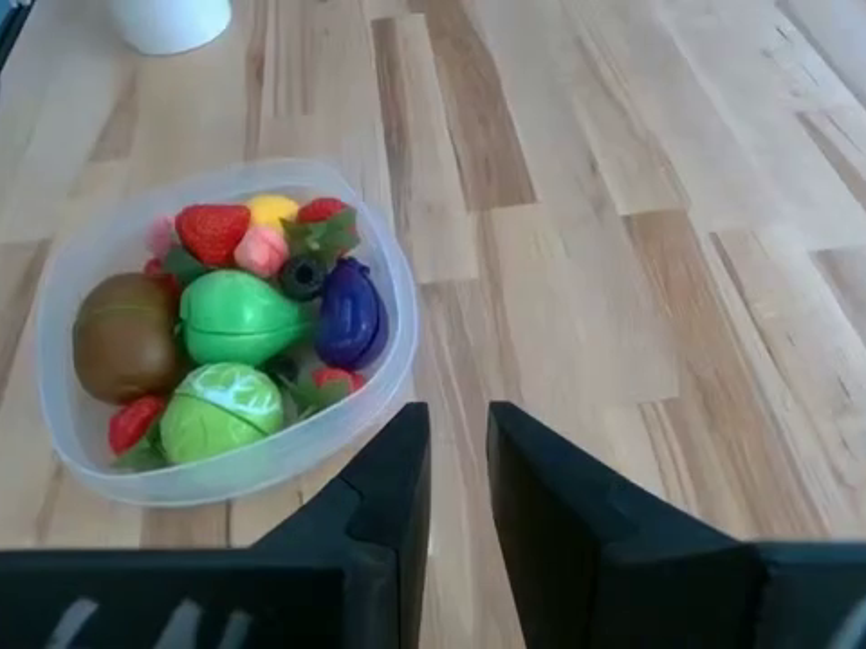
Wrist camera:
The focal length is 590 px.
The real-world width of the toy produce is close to 6 cm.
